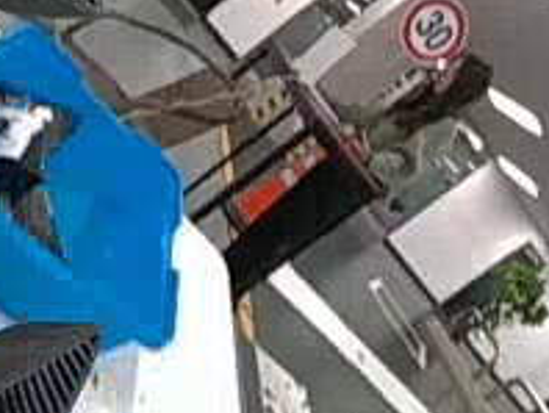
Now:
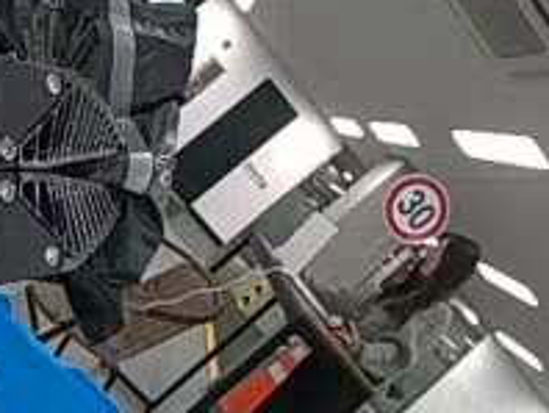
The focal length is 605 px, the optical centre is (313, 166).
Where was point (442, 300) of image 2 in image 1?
[450, 116]
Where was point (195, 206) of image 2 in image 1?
[209, 17]
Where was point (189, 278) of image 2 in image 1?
[211, 82]
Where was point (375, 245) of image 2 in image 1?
[390, 64]
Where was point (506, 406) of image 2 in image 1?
[498, 224]
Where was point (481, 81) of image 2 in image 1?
out of view
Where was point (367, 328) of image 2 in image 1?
[376, 139]
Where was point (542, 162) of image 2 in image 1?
out of view
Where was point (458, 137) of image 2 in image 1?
out of view
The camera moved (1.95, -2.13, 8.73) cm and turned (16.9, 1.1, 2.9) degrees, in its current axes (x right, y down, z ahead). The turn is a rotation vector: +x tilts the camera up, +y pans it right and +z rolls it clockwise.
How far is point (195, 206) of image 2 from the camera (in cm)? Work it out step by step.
Match in image 1: (209, 17)
Lens distortion: small
With the camera's turn undone = (209, 17) rotated by (-16.9, -1.1, -2.9) degrees = (197, 204)
Disparity in x = 197 − 195 = 2 px, too small to triangulate
Depth ≈ 754.7 cm
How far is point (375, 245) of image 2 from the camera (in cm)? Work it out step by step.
Match in image 1: (390, 64)
Lens distortion: small
With the camera's turn undone = (390, 64) rotated by (-16.9, -1.1, -2.9) degrees = (377, 240)
Disparity in y = 240 − 245 = -5 px, too small to triangulate
Depth ≈ 644.6 cm
